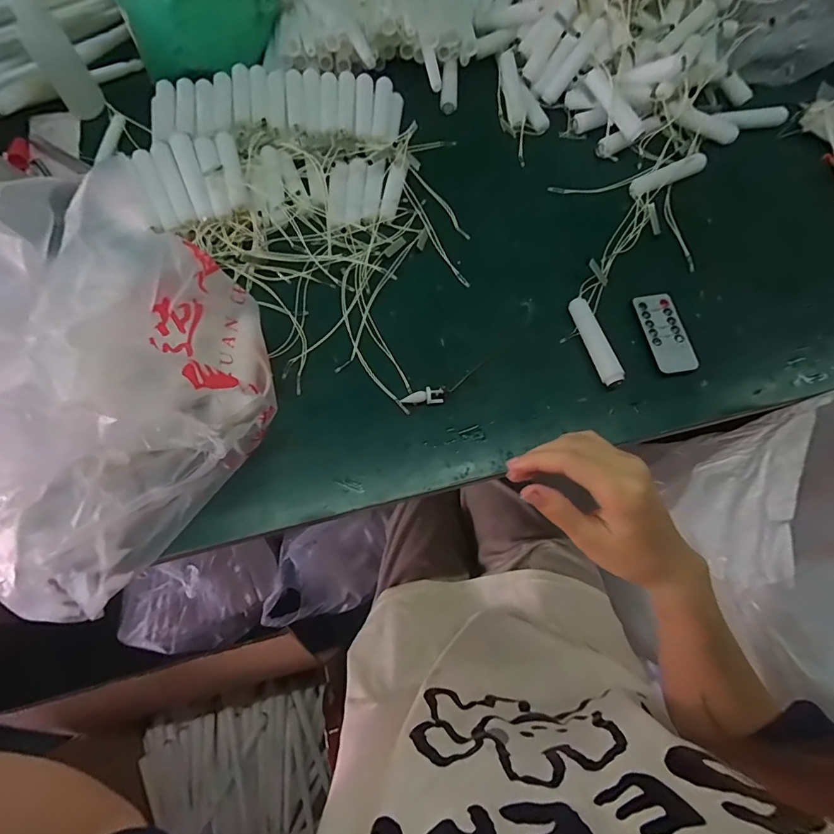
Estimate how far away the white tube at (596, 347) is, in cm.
41.3
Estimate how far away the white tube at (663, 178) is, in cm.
48.5
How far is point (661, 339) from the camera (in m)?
0.418
